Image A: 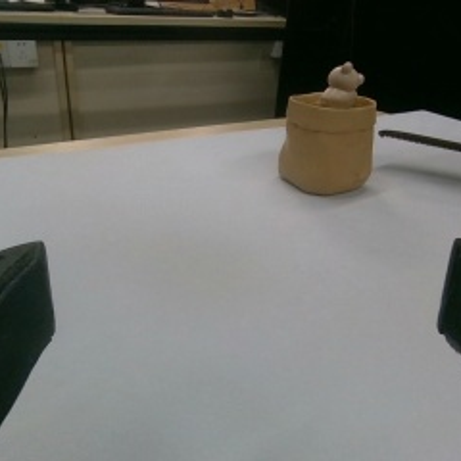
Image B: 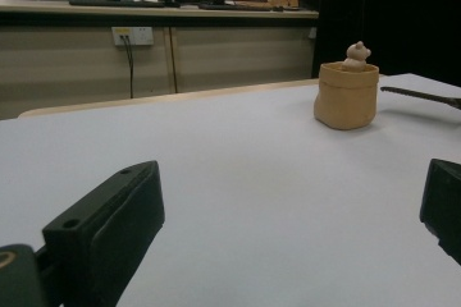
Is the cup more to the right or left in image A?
Right
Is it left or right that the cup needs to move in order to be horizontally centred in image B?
Left
